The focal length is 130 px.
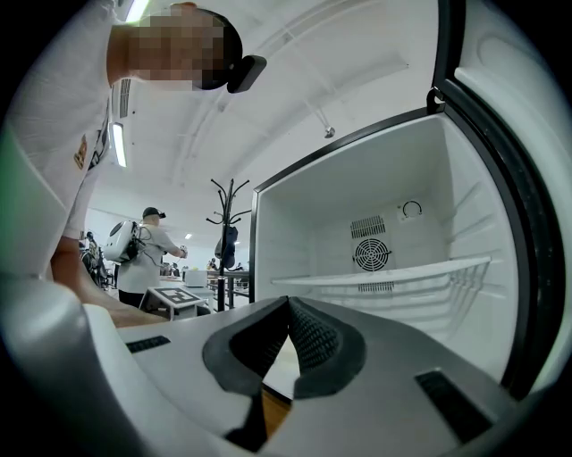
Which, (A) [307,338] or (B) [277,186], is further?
(B) [277,186]

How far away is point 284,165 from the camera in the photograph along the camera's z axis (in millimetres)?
3939

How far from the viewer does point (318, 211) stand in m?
0.39

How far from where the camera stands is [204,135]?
265.2 centimetres

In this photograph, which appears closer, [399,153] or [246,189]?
[399,153]

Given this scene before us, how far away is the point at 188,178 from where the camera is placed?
3889 mm

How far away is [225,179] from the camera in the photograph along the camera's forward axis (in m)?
4.32

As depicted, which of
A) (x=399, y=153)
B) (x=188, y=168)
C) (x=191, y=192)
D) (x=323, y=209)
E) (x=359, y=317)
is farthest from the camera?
(x=191, y=192)

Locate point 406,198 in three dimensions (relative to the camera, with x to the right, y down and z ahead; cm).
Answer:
(31.4, -8.5, 28.3)

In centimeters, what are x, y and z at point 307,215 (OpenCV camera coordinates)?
(6.4, -4.7, 41.0)

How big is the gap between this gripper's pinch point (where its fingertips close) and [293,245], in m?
0.27

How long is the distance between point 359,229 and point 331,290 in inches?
7.50

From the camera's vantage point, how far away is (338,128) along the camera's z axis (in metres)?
2.76

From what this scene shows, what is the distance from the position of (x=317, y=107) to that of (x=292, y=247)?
3466 mm

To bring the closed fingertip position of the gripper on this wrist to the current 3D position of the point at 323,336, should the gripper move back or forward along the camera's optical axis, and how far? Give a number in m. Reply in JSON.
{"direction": "back", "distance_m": 0.044}

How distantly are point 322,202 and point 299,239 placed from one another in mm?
128

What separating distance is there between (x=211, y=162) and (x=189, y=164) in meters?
0.71

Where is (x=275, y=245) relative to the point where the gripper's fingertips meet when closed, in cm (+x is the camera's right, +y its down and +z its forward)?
(-2.0, -1.9, 21.4)

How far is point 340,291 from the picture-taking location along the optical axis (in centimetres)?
33.6

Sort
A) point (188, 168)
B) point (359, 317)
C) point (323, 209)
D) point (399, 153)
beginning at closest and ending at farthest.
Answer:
point (359, 317) < point (399, 153) < point (323, 209) < point (188, 168)

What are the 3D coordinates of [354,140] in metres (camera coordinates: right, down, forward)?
(0.114, -0.153, 0.191)

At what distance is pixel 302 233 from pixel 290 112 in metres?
3.45

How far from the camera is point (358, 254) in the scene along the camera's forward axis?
0.35 meters

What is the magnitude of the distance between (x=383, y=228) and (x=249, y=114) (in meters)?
3.61

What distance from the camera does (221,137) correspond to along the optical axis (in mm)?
2886

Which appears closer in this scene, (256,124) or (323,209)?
(323,209)

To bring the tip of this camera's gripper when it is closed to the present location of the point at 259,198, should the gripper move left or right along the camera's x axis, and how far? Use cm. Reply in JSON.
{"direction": "left", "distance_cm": 5.8}
